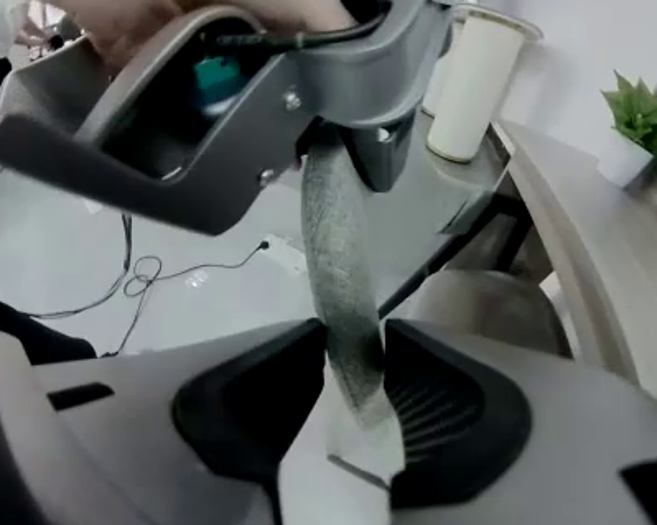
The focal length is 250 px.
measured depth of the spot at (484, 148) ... 126.9 cm.
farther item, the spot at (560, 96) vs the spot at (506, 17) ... The spot at (560, 96).
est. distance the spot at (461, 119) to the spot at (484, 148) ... 49.0 cm.
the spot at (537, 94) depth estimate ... 80.4 cm.
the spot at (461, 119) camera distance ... 93.8 cm.
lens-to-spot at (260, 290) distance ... 90.6 cm.
